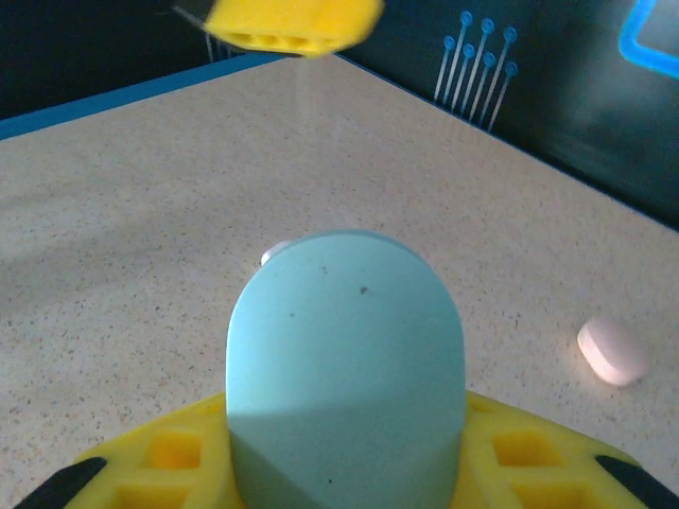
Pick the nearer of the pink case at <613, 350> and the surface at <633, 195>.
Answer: the pink case at <613, 350>
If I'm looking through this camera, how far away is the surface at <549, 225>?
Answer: 48.4 cm
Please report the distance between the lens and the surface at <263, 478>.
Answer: 7.0 cm
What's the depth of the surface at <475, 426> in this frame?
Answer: 7.2 cm
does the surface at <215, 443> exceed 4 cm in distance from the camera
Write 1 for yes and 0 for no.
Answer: 1
